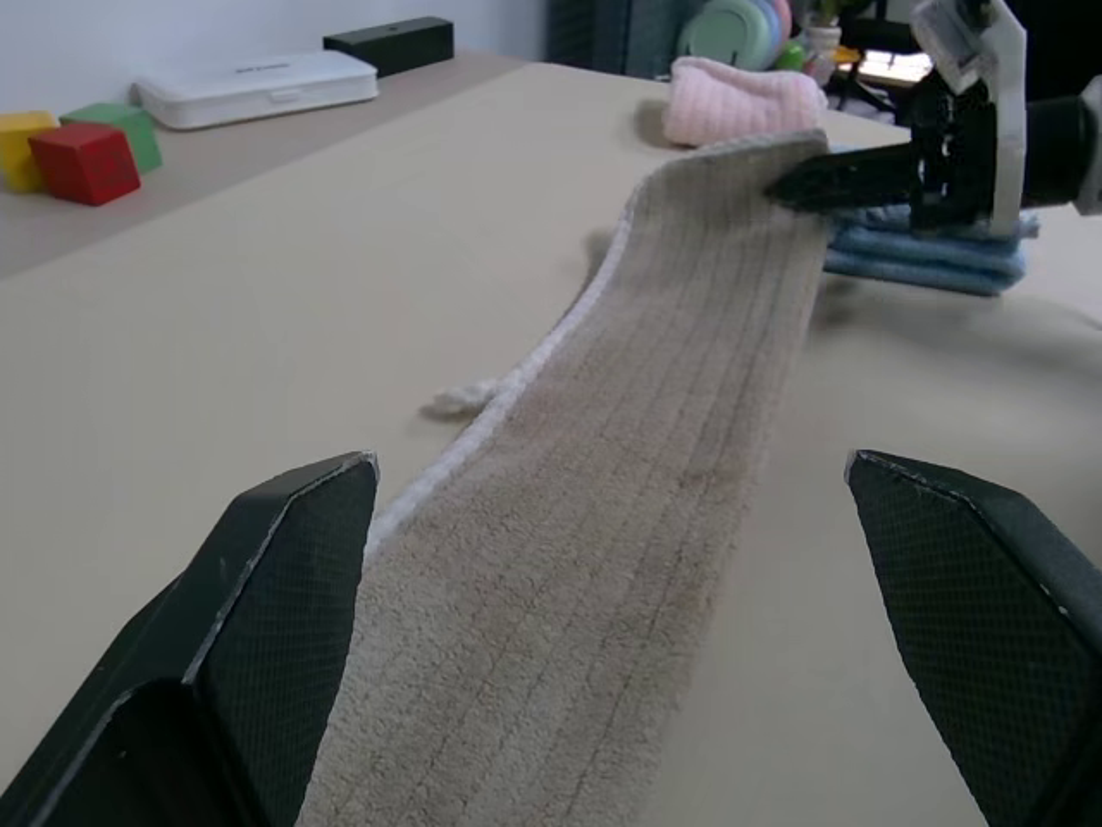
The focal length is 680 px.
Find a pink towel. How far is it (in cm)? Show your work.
Position in the image: (720, 102)
Endpoints: (671, 98), (821, 120)
Span in the image = sqrt((821 - 671)^2 + (120 - 98)^2) = 152 px
Actual span ≈ 12.6 cm
Distance from the camera = focal length * actual span / span in the image = 680 * 12.6 / 152 = 56.4 cm
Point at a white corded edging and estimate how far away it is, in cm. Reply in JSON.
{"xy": [526, 371], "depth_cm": 29.3}
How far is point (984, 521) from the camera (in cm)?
7.0
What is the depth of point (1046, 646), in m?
0.062
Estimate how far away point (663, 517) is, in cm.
22.5
